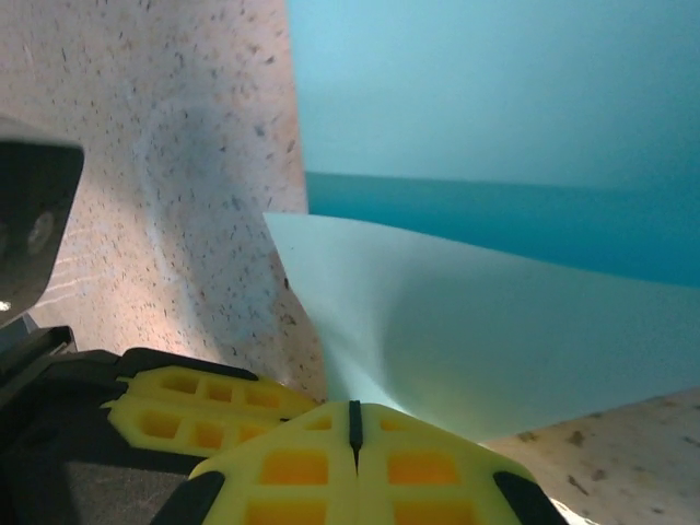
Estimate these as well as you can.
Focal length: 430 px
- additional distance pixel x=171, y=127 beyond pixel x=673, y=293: 85 millimetres.
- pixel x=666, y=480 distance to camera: 67 millimetres.
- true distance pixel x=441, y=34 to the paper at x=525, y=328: 52 millimetres.
